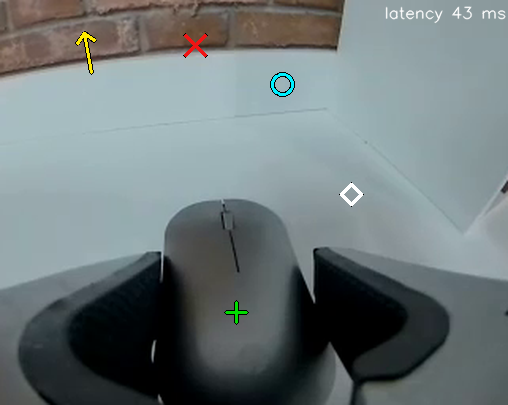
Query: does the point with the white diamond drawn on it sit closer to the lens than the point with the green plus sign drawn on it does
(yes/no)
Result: no
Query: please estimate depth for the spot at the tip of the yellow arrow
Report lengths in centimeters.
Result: 21.1 cm, roughly.
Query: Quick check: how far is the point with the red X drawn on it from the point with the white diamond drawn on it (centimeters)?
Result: I get 26.9 cm.
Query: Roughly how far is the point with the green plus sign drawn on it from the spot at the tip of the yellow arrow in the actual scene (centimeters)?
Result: Close to 34.7 cm.
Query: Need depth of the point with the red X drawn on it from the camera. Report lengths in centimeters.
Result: Looks like 26.8 cm.
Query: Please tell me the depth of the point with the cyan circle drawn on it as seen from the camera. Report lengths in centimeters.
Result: The depth is 26.7 cm.
